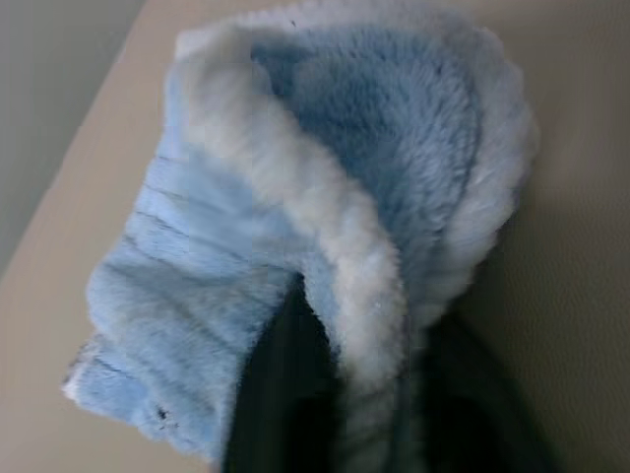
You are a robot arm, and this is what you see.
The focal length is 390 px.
camera depth of pixel (x=135, y=216) (inches): 4.6
the towel seen at (x=335, y=186) depth value (inches): 2.6
nearer the camera, pixel (x=149, y=345) or pixel (x=284, y=214): pixel (x=284, y=214)
pixel (x=375, y=61) depth estimate (inches): 3.0
range to pixel (x=225, y=382) (inches): 3.4
pixel (x=383, y=68) depth (from camera) (inches): 3.0
